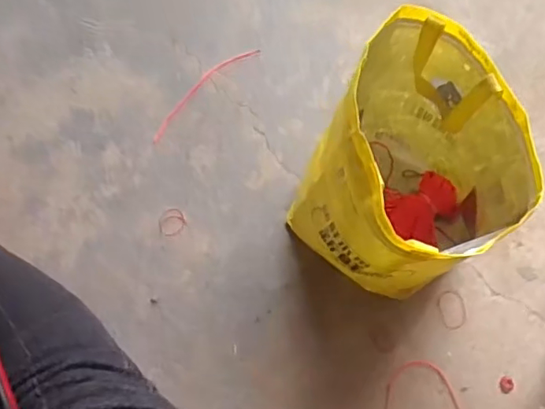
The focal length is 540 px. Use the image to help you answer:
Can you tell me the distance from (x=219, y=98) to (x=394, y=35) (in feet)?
1.018

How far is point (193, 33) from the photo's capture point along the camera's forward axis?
90.9cm

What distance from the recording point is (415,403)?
0.689 meters

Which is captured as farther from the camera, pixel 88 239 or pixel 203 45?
pixel 203 45

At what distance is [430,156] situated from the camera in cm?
77.8

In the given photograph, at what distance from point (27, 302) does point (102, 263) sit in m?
0.191

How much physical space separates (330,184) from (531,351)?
1.192ft

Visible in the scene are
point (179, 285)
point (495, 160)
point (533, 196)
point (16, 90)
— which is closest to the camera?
point (533, 196)

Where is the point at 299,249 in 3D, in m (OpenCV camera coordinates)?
(0.038, 0.063, 0.756)

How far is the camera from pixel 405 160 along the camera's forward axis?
0.802 meters

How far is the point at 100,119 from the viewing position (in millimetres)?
826

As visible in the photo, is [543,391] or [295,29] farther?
[295,29]

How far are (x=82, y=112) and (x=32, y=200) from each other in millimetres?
158

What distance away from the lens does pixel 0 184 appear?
0.771m

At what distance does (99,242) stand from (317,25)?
0.507 metres

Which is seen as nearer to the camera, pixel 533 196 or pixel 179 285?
pixel 533 196

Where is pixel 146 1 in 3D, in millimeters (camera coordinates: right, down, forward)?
(-216, -350, 928)

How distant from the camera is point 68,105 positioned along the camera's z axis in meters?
0.833

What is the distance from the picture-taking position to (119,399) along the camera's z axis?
1.443 feet

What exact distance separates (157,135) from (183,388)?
1.203ft

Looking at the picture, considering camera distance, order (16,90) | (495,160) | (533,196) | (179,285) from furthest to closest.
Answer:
(16,90)
(179,285)
(495,160)
(533,196)

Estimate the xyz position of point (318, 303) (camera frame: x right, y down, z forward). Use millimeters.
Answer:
(63, 136, 735)

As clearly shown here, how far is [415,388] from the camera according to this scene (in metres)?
0.697
